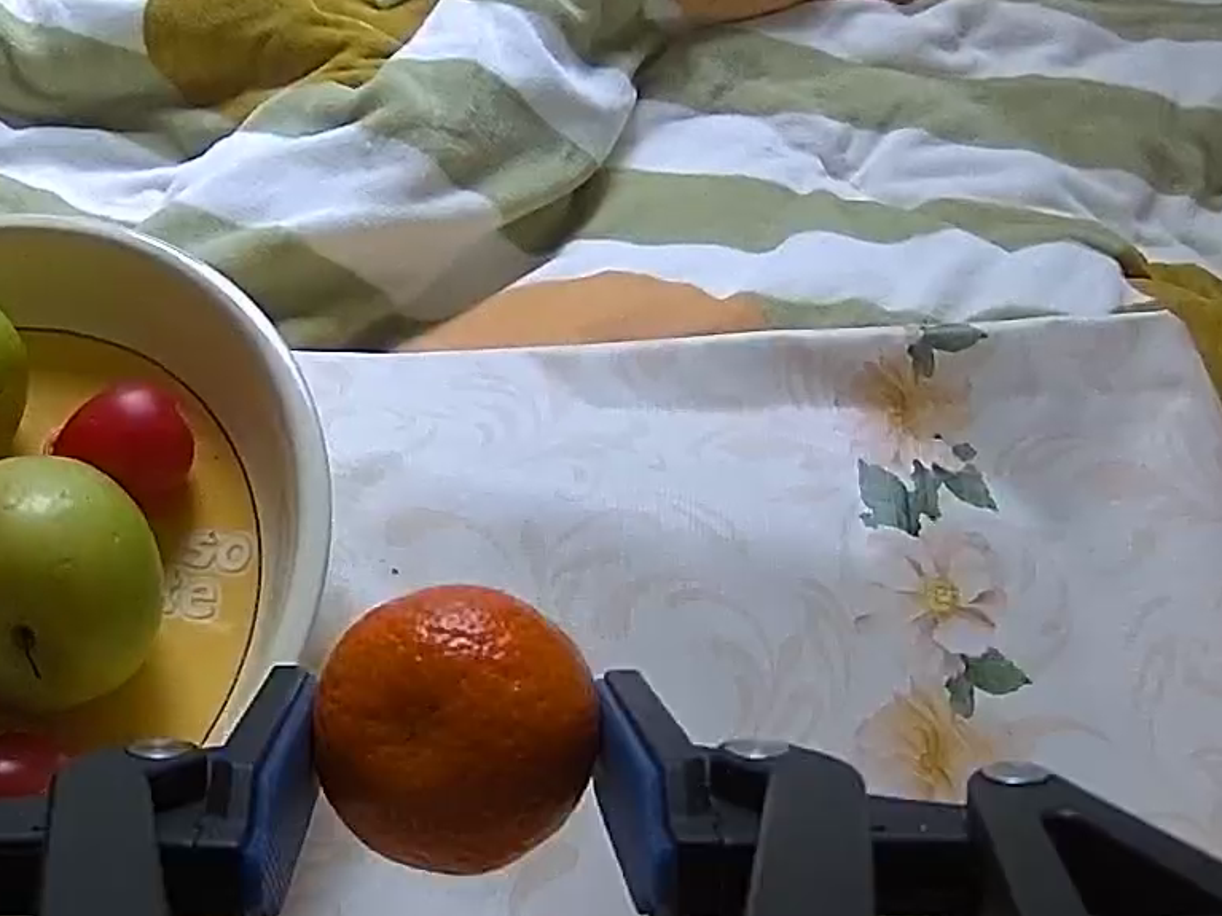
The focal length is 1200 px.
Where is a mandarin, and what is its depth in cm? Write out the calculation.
Position in the image: (453, 704)
Edge pixels: (447, 586), (464, 874)
Size in pixels = √((464 - 447)² + (874 - 586)²) = 289 px
Real size ≈ 3.2 cm
Distance from the camera = focal length × real size / size in pixels = 1200 × 3.2 / 289 = 13.3 cm
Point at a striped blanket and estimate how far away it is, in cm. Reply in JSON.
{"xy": [445, 15], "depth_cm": 61.1}
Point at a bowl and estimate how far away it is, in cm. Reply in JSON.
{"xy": [99, 301], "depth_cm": 30.2}
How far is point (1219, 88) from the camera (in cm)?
60.9
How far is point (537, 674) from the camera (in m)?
0.125
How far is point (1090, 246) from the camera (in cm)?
52.2
